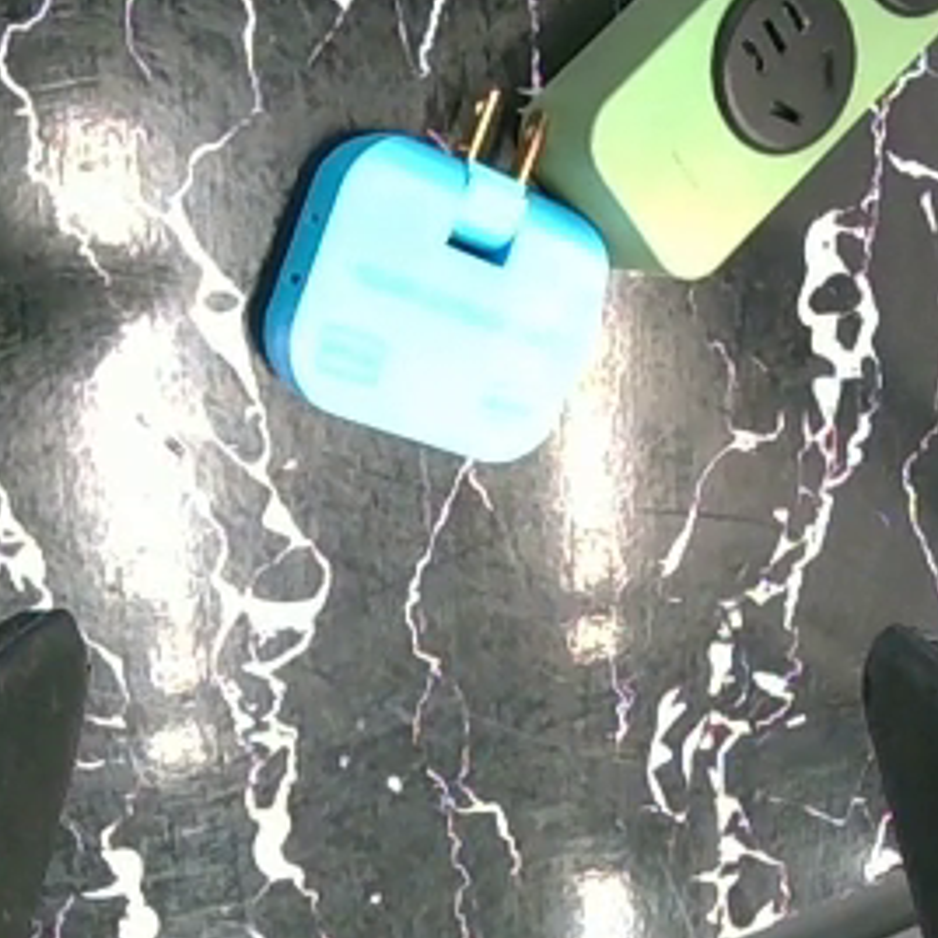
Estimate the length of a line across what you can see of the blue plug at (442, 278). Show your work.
Physical span ≈ 5.7 cm
Edges: (383, 431), (486, 167)
Span in pixels = √((486 − 383)² + (431 − 167)²) = 283 px
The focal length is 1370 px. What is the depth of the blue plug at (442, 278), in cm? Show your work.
Distance from the camera = focal length × physical span ÷ span in pixels = 1370 × 5.7 ÷ 283 = 27.6 cm
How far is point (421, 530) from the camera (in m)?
0.306
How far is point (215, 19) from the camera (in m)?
0.257
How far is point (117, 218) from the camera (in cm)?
25.8
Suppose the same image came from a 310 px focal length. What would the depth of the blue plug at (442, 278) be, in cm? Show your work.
Distance from the camera = focal length × physical span ÷ span in pixels = 310 × 5.7 ÷ 283 = 6.2 cm
